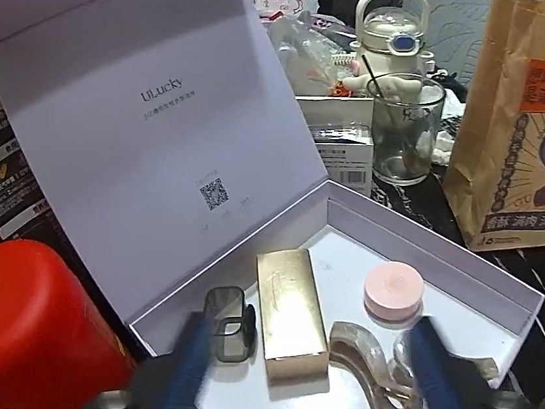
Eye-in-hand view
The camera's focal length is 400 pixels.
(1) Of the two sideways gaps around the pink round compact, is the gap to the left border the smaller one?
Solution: no
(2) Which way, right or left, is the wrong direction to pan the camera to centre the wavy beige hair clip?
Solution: left
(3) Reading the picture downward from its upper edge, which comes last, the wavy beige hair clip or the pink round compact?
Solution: the wavy beige hair clip
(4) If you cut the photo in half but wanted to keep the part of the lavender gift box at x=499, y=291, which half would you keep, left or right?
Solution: right
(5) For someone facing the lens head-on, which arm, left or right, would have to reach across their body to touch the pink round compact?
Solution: right
